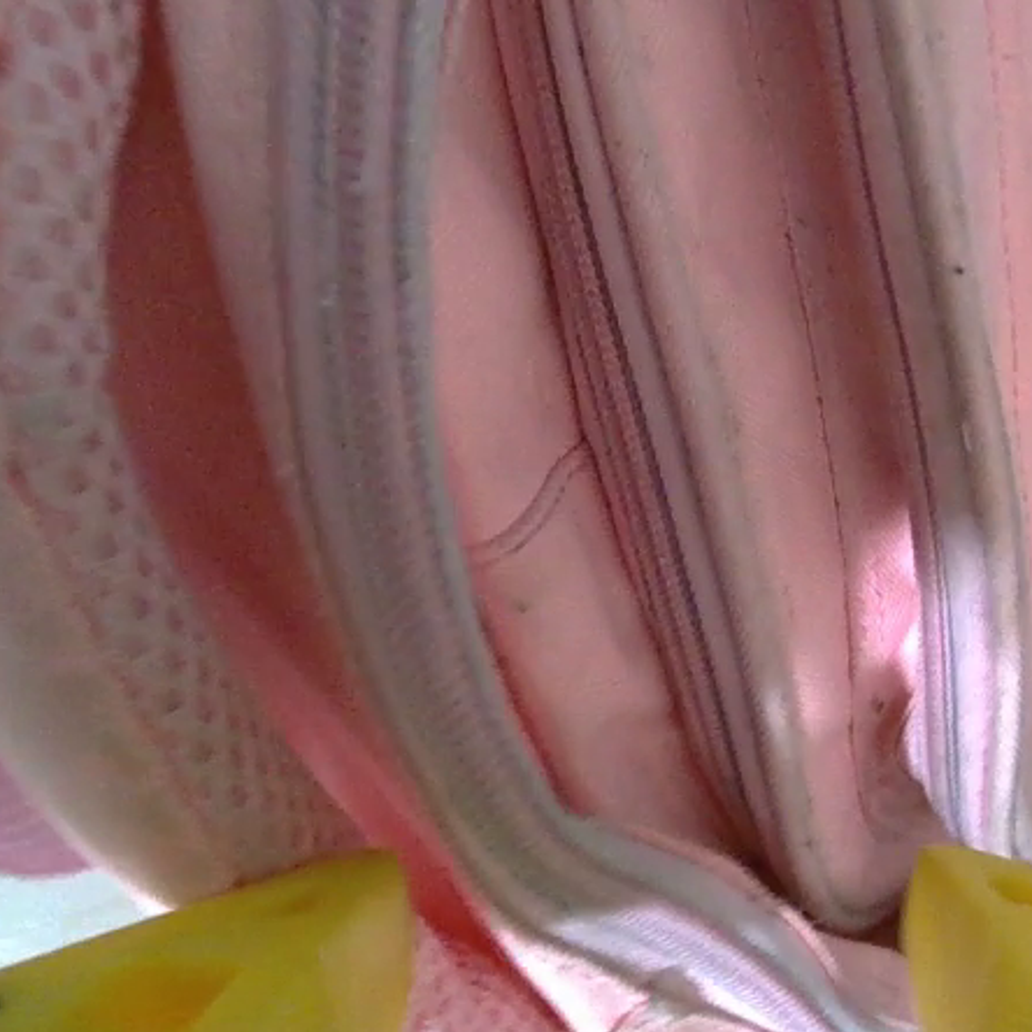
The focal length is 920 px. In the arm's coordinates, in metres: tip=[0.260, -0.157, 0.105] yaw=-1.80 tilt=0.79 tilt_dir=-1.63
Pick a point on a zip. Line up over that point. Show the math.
Zip: at (356, 59)
Spot straight below the gripper: (655, 896)
Gap right in the picture: about -0.019 m
Gap up in the picture: about 0.076 m
Picture right, in the arm's axes = (cos(yaw), sin(yaw)) = (cos(-1.80), sin(-1.80)) = (-0.227, -0.974)
Picture up, in the arm's axes = (-sin(yaw), cos(yaw)) = (0.974, -0.227)
Move = gap right * picture right + gap up * picture up = -0.019 * (-0.227, -0.974) + 0.076 * (0.974, -0.227) = (0.078, 0.001) m
Target = tip + move = (0.260, -0.157) + (0.078, 0.001) = (0.338, -0.156) m
Length of the move = sqrt(0.078^2 + 0.001^2) = 0.078 m
Lined up before the move (within 0.02 m)? 0.078 >= 0.02, so no
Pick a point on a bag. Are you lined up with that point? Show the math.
Bag: at (651, 466)
Spot straight below the gripper: (655, 896)
Gap right in the picture: about 0.009 m
Gap up in the picture: about 0.042 m
Picture right, in the arm's axes = (cos(yaw), sin(yaw)) = (cos(-1.80), sin(-1.80)) = (-0.227, -0.974)
Picture up, in the arm's axes = (-sin(yaw), cos(yaw)) = (0.974, -0.227)
Move = gap right * picture right + gap up * picture up = 0.009 * (-0.227, -0.974) + 0.042 * (0.974, -0.227) = (0.039, -0.018) m
Target = tip + move = (0.260, -0.157) + (0.039, -0.018) = (0.299, -0.175) m
Length of the move = sqrt(0.039^2 + (-0.018)^2) = 0.043 m
Lined up (within 0.02 m)? 0.043 >= 0.02, so no
